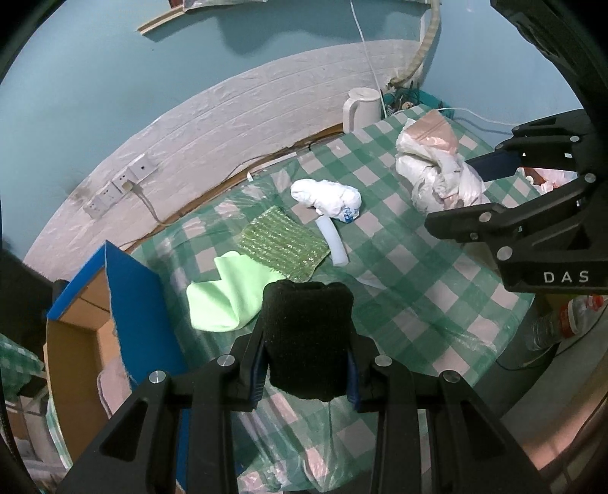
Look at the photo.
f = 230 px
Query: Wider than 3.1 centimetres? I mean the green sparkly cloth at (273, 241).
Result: Yes
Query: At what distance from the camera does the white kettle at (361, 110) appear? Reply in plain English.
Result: In camera coordinates, the white kettle at (361, 110) has a depth of 69.7 centimetres.
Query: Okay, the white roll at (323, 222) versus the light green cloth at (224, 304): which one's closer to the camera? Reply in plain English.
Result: In the comparison between the white roll at (323, 222) and the light green cloth at (224, 304), the closer to the camera is the light green cloth.
